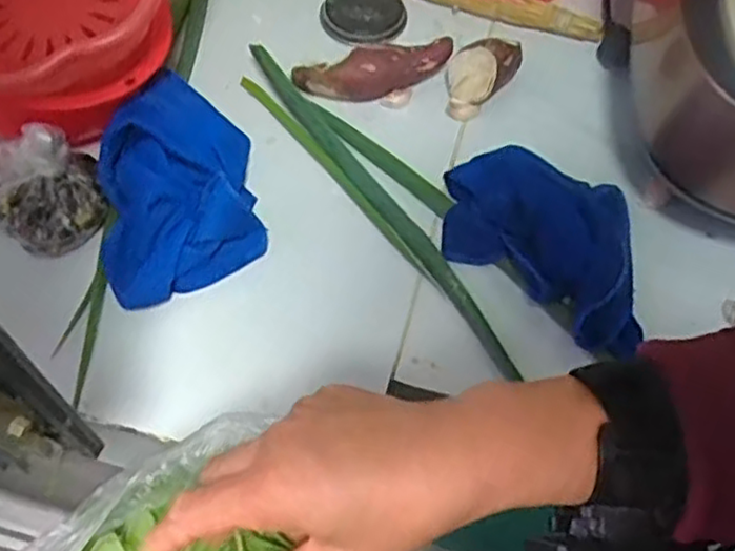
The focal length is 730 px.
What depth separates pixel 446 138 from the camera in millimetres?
650

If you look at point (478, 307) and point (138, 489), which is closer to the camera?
point (138, 489)

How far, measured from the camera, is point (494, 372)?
537 mm

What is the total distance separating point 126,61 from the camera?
544 mm

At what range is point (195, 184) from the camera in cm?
56.2

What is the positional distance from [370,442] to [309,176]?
38.5 cm

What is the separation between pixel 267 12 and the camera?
2.757 ft

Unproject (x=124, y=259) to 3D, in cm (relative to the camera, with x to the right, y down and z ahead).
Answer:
(-18.4, -1.2, 55.5)

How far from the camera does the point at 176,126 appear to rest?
0.570 metres

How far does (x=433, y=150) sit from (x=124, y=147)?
0.837 feet

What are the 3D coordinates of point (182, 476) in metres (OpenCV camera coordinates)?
(-0.095, 0.103, 0.376)

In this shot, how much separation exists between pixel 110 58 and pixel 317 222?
20.1 centimetres

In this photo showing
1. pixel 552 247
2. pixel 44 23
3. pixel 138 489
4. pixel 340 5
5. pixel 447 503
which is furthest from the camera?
pixel 340 5

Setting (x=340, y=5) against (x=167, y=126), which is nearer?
(x=167, y=126)

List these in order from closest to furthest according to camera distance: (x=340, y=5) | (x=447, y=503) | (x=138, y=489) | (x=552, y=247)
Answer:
1. (x=447, y=503)
2. (x=138, y=489)
3. (x=552, y=247)
4. (x=340, y=5)

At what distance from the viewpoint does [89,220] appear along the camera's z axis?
565 mm

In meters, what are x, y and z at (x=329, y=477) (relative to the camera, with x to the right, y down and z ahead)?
(-0.014, 0.077, 0.279)

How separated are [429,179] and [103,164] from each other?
26.4cm

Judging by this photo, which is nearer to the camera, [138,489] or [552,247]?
[138,489]

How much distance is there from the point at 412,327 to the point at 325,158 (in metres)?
0.174

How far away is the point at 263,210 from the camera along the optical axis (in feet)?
2.032

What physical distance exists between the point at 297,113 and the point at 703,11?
33.4 centimetres

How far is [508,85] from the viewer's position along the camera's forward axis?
660mm
